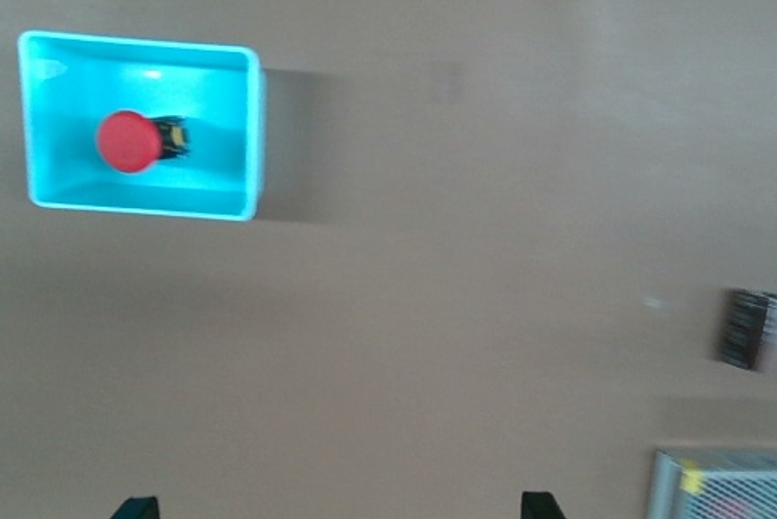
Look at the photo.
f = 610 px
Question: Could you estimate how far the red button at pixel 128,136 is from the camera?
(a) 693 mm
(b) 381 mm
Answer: (b)

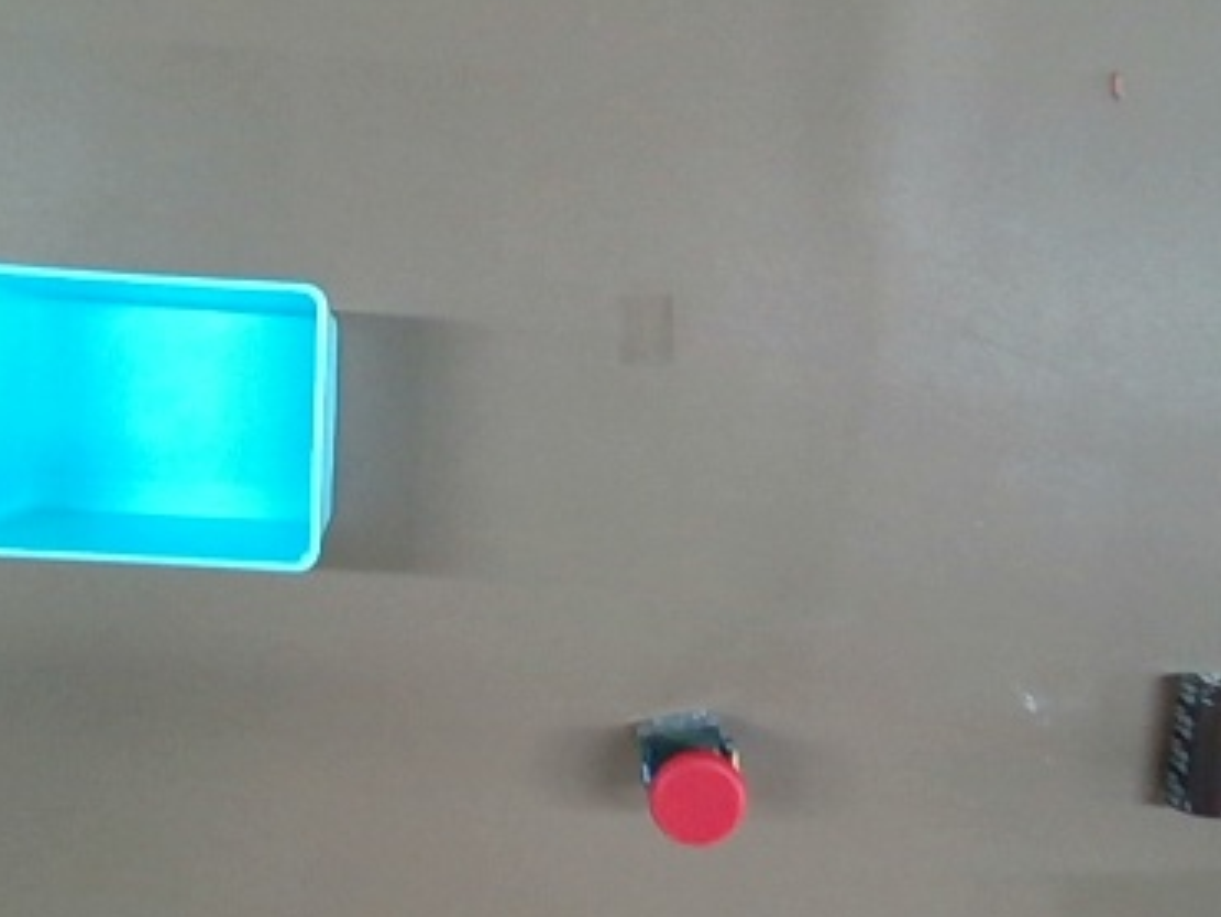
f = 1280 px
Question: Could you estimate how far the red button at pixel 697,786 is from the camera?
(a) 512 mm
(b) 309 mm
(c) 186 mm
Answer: (a)

